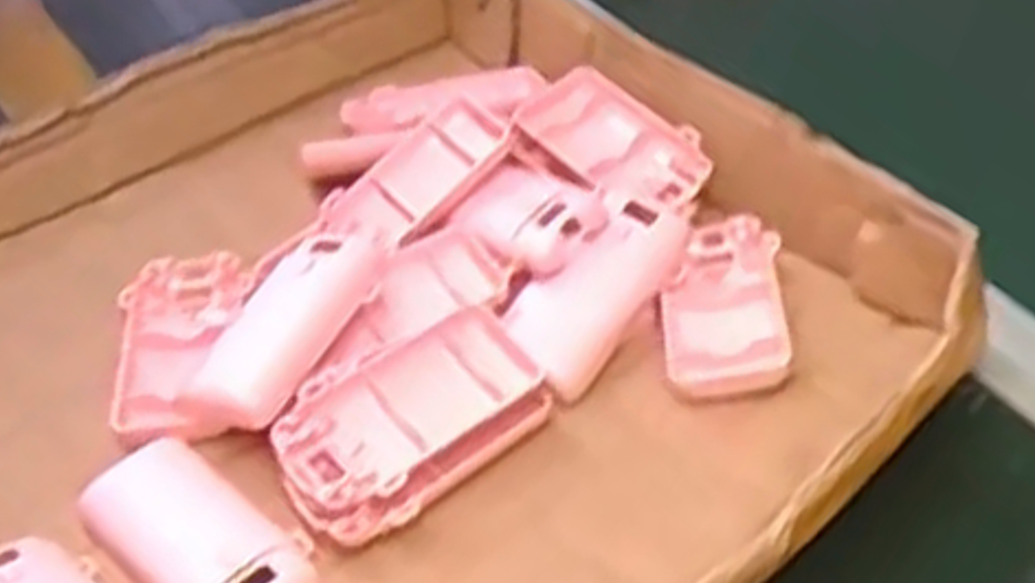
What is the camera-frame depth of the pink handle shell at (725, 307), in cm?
56.9
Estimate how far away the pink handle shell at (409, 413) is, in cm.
51.8
